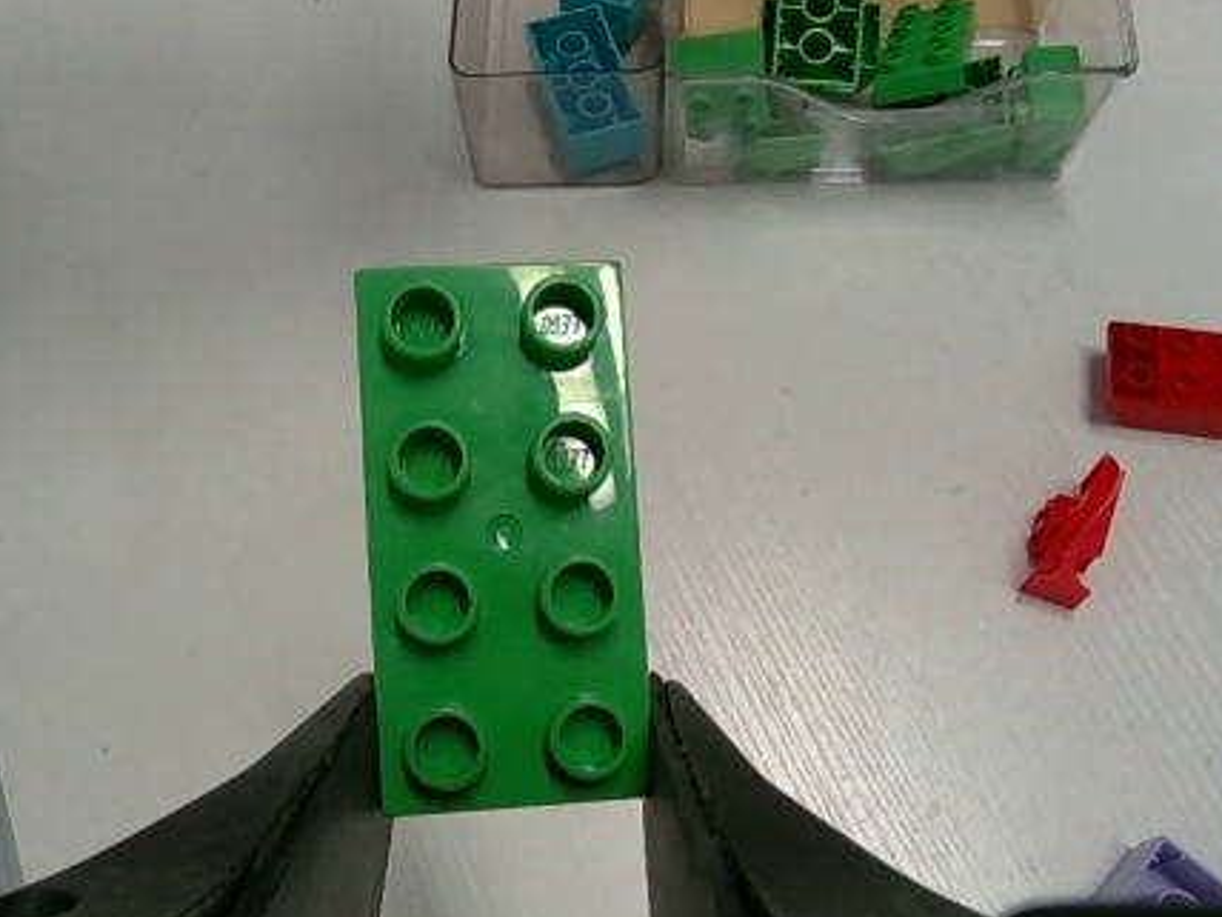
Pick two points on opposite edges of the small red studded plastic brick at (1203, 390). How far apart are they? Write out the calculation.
Real size ≈ 3.6 cm
Opposite edges: (1199, 436), (1210, 331)
Apparent size = √((1210 − 1199)² + (436 − 331)²) = 106 px
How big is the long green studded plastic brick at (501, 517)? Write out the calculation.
Real size ≈ 6.3 cm
Opposite edges: (488, 267), (518, 806)
Apparent size = √((518 − 488)² + (806 − 267)²) = 540 px
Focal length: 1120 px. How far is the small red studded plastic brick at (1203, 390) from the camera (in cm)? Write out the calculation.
Depth = focal length × real size / apparent size = 1120 × 3.6 / 106 = 38.0 cm
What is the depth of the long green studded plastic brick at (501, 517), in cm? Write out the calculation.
Depth = focal length × real size / apparent size = 1120 × 6.3 / 540 = 13.1 cm
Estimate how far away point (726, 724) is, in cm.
36.7
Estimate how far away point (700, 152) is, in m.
0.428
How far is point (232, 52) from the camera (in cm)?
48.9
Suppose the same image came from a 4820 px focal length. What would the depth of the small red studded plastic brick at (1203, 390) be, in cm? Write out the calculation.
Depth = focal length × real size / apparent size = 4820 × 3.6 / 106 = 163.7 cm
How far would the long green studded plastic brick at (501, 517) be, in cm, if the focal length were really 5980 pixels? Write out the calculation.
Depth = focal length × real size / apparent size = 5980 × 6.3 / 540 = 69.8 cm
